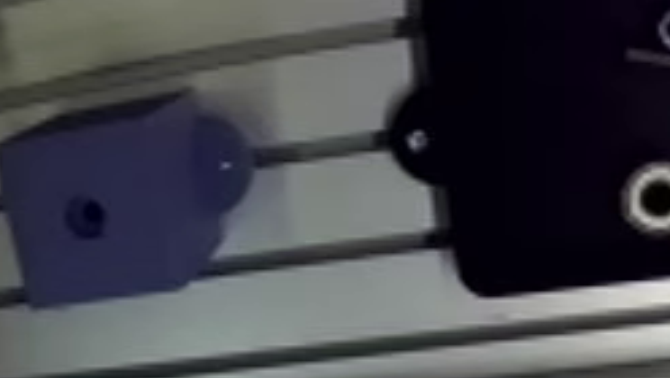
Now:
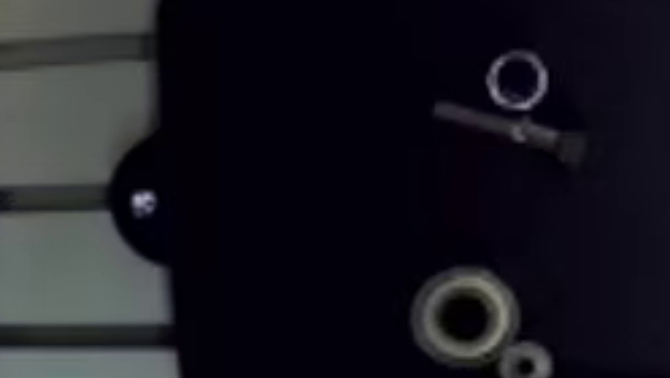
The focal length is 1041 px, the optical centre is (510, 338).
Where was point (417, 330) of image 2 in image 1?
[625, 211]
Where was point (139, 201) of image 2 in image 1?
[413, 139]
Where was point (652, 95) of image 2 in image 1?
out of view
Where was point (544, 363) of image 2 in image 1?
out of view
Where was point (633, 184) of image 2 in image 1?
out of view
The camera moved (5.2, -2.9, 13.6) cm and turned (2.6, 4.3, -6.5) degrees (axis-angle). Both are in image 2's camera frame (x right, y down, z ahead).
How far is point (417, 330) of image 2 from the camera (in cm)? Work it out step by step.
Same point in image 1: (625, 211)
Lens distortion: small
Corrected for the turn = (625, 211) rotated by (-2.6, -4.3, 6.5) degrees = (557, 269)
Parallax in x = 557 - 417 = 140 px
Pixels from centre = 557 - 510 = 47 px
Depth = (focal length * move right - pixels from centre * move ahead) / parallax = (1041 * 5.2 - 47 * 13.6) / 140 = (5413.2 - 639.2) / 140 = 4774 / 140 = 34.1 cm
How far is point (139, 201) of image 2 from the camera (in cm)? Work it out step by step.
Same point in image 1: (413, 139)
Lens distortion: too large to triangulate
Depth by eye: about 31.8 cm
